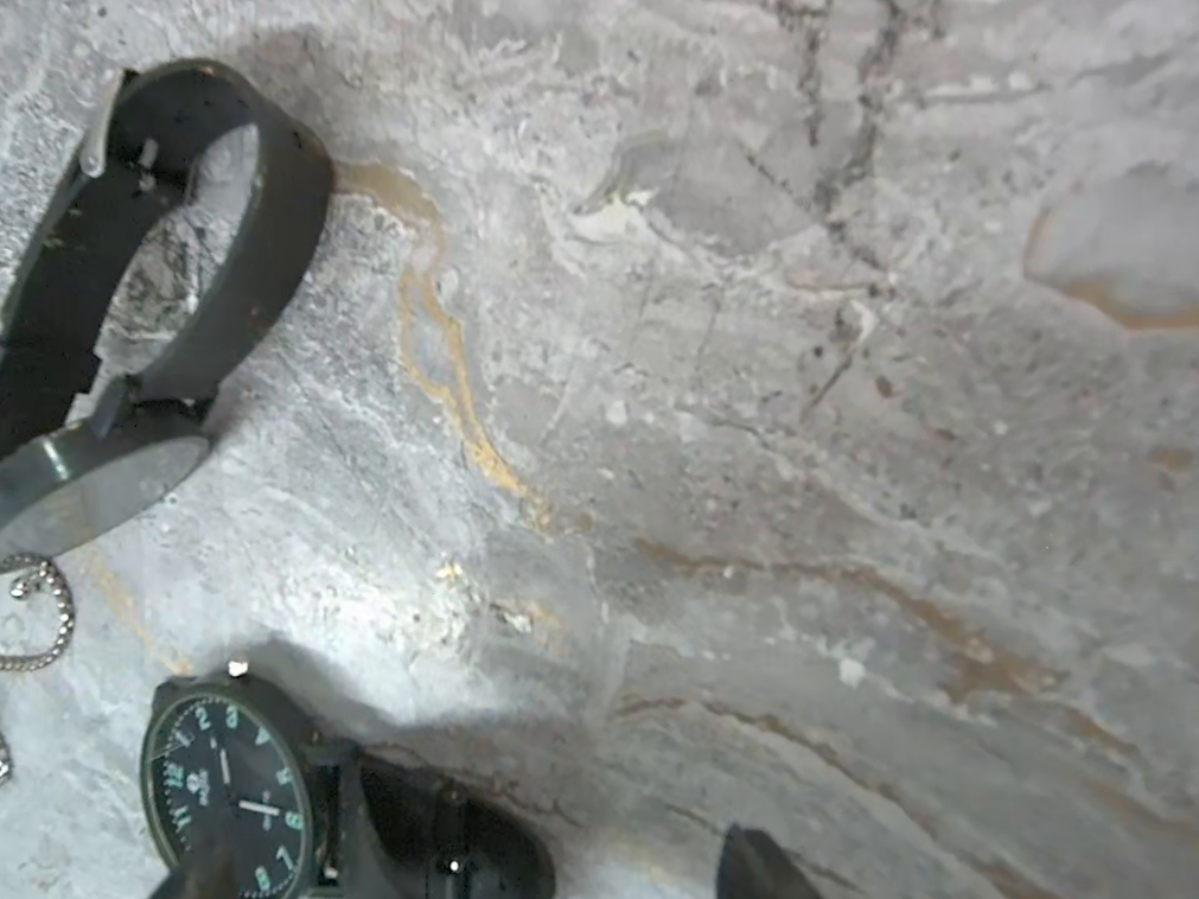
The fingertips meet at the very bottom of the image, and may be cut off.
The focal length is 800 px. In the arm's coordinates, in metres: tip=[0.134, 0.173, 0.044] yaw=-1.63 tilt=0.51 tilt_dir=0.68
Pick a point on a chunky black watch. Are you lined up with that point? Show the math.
Chunky black watch: pixel (49, 479)
Spot straight below the gripper: (572, 745)
Error right in the image ≈ -0.069 m
Error up in the image ≈ 0.041 m
Image right, in the arm's axes = (cos(yaw), sin(yaw)) = (cos(-1.63), sin(-1.63)) = (-0.059, -0.998)
Image up, in the arm's axes = (-sin(yaw), cos(yaw)) = (0.998, -0.059)
Move = error right · image right + error up · image up = -0.069 · (-0.059, -0.998) + 0.041 · (0.998, -0.059) = (0.045, 0.066) m
New position = tip + move = (0.134, 0.173) + (0.045, 0.066) = (0.179, 0.239) m
Distance to move = √(0.045² + 0.066²) = 0.080 m
Lined up (within 0.02 m)? 0.080 ≥ 0.02, so no
